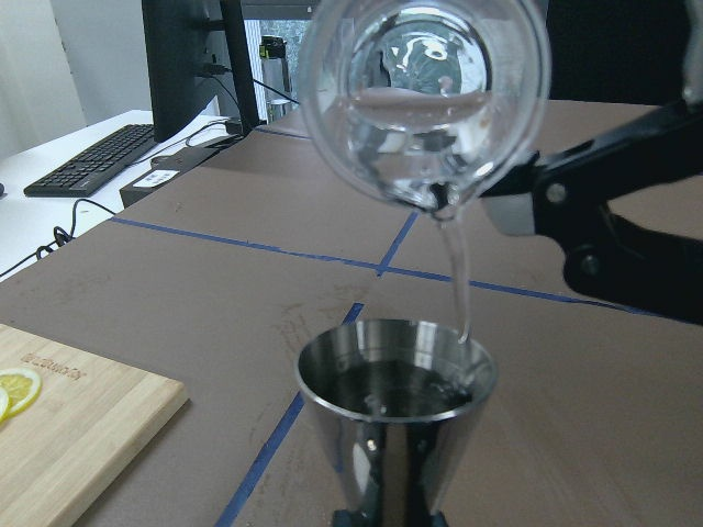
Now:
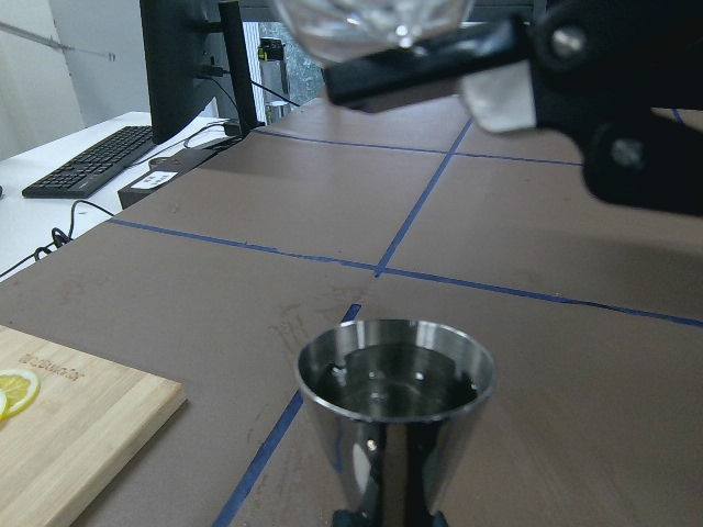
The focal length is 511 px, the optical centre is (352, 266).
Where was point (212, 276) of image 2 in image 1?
[214, 274]
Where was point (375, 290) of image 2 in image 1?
[377, 289]
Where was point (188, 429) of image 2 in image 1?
[190, 429]
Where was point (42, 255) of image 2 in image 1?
[44, 253]
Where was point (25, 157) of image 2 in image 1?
[26, 156]
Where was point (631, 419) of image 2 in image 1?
[634, 419]
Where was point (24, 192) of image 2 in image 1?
[26, 191]
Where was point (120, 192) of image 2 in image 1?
[121, 191]
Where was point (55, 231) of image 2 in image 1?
[57, 229]
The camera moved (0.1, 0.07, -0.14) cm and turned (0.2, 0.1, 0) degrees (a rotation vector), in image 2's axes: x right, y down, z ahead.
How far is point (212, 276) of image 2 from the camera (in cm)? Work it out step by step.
Same point in image 1: (214, 274)
Lens distortion: small
Without the rotation = (214, 274) rotated by (-0.2, -0.1, 0) degrees = (213, 276)
Shift in x = 213 − 212 = 1 px, too small to triangulate
Depth ≈ 57.6 cm
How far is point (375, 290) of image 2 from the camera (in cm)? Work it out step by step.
Same point in image 1: (377, 289)
Lens distortion: small
Without the rotation = (377, 289) rotated by (-0.2, -0.1, 0) degrees = (376, 291)
Shift in x = 376 − 375 = 1 px, too small to triangulate
Depth ≈ 54.0 cm
